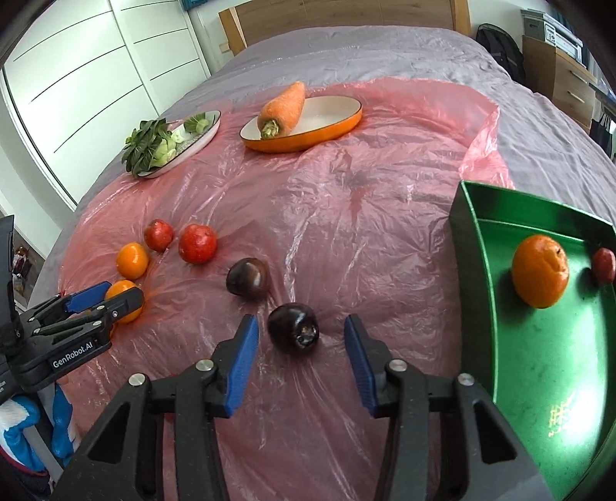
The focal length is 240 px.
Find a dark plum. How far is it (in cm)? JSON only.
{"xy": [293, 326], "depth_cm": 11.4}
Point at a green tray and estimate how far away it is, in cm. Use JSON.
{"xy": [467, 246], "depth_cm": 11.1}
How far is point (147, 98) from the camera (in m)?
0.874
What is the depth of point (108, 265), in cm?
21.2
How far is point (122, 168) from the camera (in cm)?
41.2
